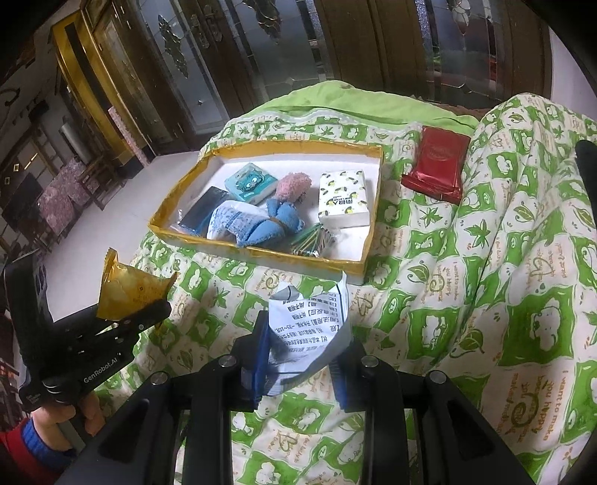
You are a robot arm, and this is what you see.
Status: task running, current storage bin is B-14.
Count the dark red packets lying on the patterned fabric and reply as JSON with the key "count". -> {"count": 1}
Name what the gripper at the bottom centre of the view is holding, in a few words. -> a crumpled piece of printed paper
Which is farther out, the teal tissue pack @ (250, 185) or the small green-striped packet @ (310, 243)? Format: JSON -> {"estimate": "teal tissue pack"}
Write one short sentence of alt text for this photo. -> A gripper works over a green and white patterned cloth with a shallow box of small items on it.
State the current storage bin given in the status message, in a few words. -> B-14
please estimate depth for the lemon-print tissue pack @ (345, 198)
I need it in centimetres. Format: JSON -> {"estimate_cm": 23.5}
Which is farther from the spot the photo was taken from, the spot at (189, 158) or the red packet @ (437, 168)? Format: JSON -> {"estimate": "spot at (189, 158)"}
